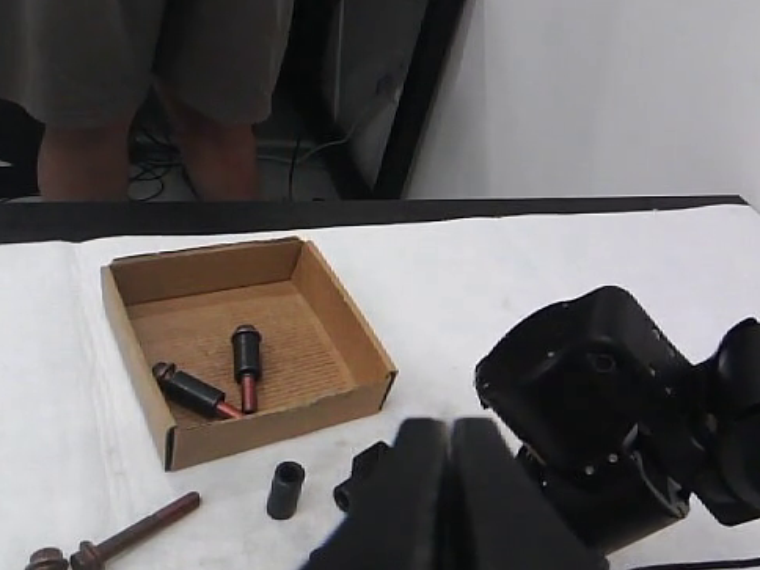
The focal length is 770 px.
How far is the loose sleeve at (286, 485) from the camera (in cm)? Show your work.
Real span ≈ 3.6 cm
Opposite edges: (277, 520), (293, 463)
Apparent span = √((293 − 277)² + (520 − 463)²) = 59 px
Depth = focal length × real span / apparent span = 770 × 3.6 / 59 = 47.0 cm
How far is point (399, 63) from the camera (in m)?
1.807
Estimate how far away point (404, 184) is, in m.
1.870
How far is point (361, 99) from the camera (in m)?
2.045
